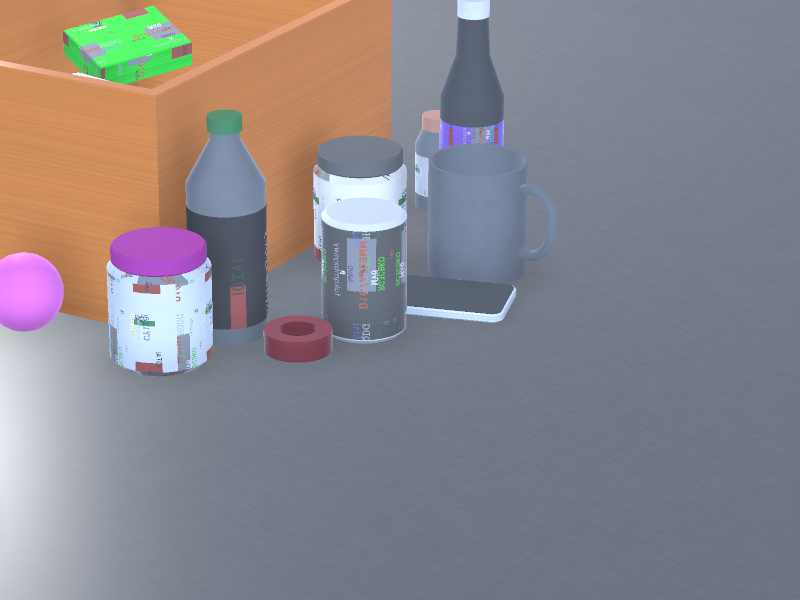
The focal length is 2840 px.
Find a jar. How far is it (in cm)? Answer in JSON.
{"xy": [160, 301], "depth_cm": 235.6}
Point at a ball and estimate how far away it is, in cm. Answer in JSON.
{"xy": [28, 292], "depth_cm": 243.6}
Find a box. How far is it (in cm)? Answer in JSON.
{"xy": [128, 46], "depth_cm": 268.7}
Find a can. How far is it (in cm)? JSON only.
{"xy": [364, 269], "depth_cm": 242.4}
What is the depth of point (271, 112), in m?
2.56
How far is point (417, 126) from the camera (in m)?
2.99
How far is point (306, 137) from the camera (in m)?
2.62
